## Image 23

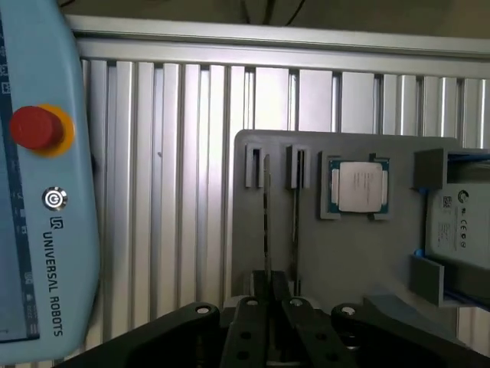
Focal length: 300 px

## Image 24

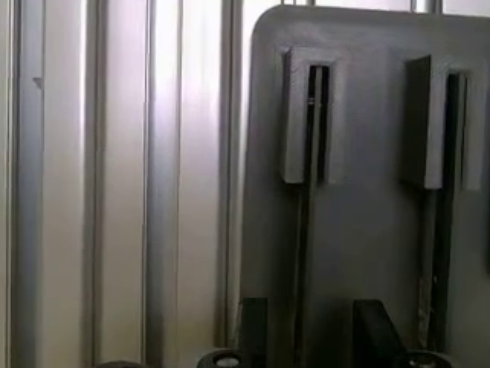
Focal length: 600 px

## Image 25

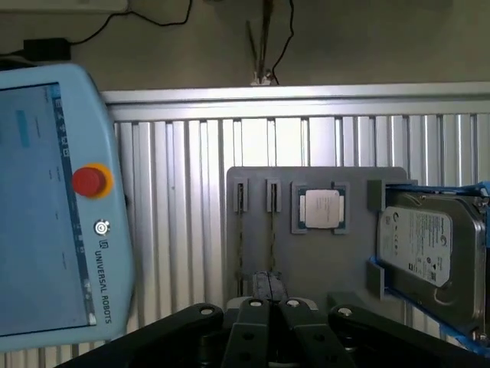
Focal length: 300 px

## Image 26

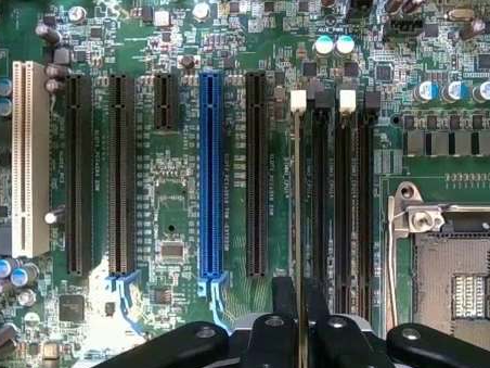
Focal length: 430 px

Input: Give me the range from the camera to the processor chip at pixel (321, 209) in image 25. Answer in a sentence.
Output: The depth of the processor chip at pixel (321, 209) in image 25 is 0.333 meters.
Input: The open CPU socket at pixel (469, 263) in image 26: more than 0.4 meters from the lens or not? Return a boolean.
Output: False
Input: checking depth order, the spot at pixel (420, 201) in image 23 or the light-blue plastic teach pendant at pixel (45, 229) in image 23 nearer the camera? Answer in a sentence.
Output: Between the spot at pixel (420, 201) in image 23 and the light-blue plastic teach pendant at pixel (45, 229) in image 23, the one that comes first in depth is the light-blue plastic teach pendant at pixel (45, 229) in image 23.
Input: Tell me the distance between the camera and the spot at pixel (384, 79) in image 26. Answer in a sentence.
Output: The spot at pixel (384, 79) in image 26 is at a depth of 0.189 meters.
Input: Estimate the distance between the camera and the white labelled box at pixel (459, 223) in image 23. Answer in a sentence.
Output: The z-distance from the camera to the white labelled box at pixel (459, 223) in image 23 is 0.226 meters.
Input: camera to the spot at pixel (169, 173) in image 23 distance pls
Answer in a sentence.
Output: The z-distance from the camera to the spot at pixel (169, 173) in image 23 is 0.264 meters.
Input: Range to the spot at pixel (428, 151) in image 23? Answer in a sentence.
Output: Seen from the camera, the spot at pixel (428, 151) in image 23 lies at a depth of 0.248 meters.
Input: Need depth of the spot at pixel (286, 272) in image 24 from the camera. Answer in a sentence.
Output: The spot at pixel (286, 272) in image 24 sits 0.179 meters from the camera.
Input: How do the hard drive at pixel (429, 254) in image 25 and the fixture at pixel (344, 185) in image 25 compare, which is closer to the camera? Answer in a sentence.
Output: For the hard drive at pixel (429, 254) in image 25 versus the fixture at pixel (344, 185) in image 25, closer to the camera is the hard drive.
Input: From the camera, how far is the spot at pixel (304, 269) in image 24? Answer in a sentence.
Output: The z-distance from the camera to the spot at pixel (304, 269) in image 24 is 0.174 meters.
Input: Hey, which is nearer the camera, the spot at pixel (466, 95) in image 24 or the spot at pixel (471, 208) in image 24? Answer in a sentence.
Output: Comparing the spot at pixel (466, 95) in image 24 and the spot at pixel (471, 208) in image 24, the smaller distance from the camera belongs to the spot at pixel (466, 95) in image 24.
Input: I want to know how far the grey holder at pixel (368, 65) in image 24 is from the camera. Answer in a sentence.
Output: The z-distance from the camera to the grey holder at pixel (368, 65) in image 24 is 0.173 meters.
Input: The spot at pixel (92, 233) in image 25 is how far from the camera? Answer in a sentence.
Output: The z-distance from the camera to the spot at pixel (92, 233) in image 25 is 0.316 meters.
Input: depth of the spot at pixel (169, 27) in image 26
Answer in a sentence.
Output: Along the camera's viewing axis, the spot at pixel (169, 27) in image 26 is 0.196 meters out.
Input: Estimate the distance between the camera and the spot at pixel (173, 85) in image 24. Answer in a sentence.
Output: The camera sees the spot at pixel (173, 85) in image 24 at a depth of 0.182 meters.
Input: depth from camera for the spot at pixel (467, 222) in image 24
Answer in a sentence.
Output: The range from the camera to the spot at pixel (467, 222) in image 24 is 0.177 meters.
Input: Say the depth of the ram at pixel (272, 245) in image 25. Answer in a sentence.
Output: The camera sees the ram at pixel (272, 245) in image 25 at a depth of 0.343 meters.
